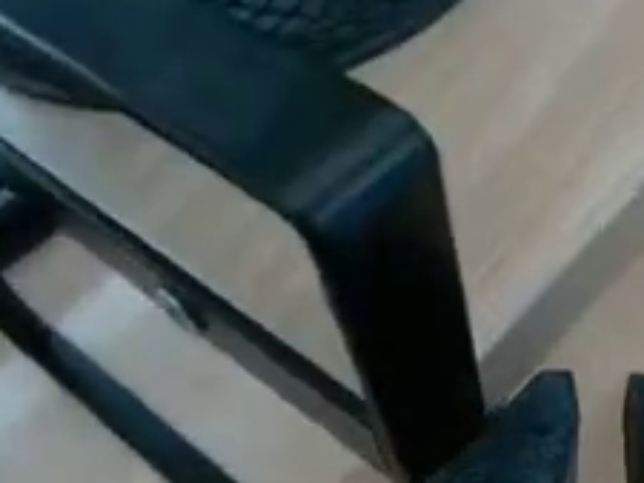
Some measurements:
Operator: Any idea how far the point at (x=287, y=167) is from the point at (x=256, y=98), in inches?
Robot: 0.3 inches.
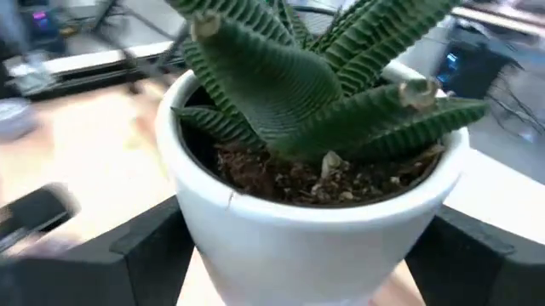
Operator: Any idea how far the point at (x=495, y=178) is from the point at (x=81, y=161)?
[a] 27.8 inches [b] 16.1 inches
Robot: [a]
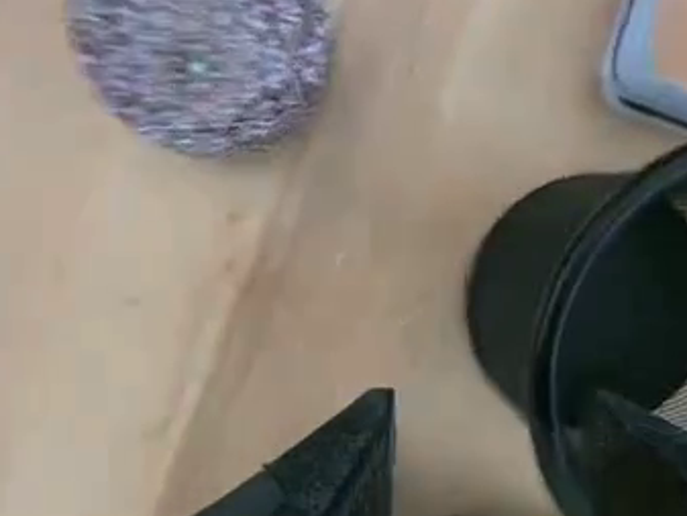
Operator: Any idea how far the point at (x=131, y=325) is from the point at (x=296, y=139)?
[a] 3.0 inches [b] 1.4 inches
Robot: [a]
